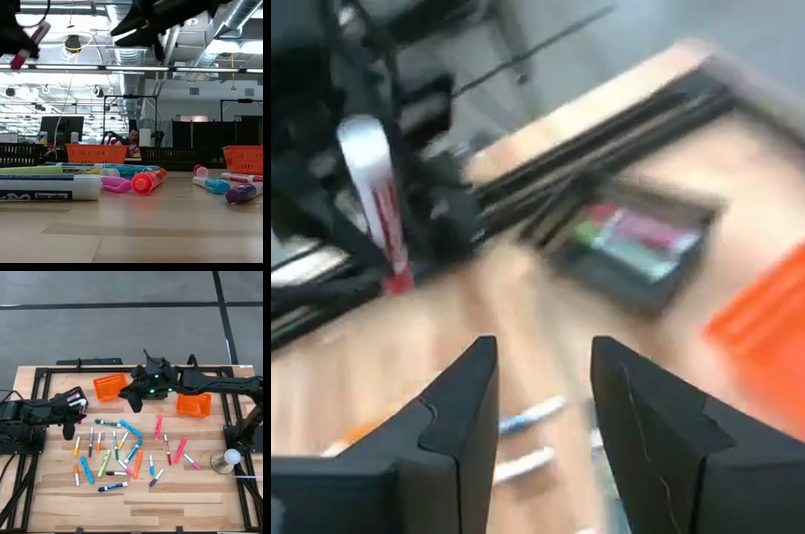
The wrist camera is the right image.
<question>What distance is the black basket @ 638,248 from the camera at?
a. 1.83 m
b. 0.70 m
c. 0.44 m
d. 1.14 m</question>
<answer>c</answer>
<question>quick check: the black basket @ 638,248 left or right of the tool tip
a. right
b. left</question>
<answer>a</answer>
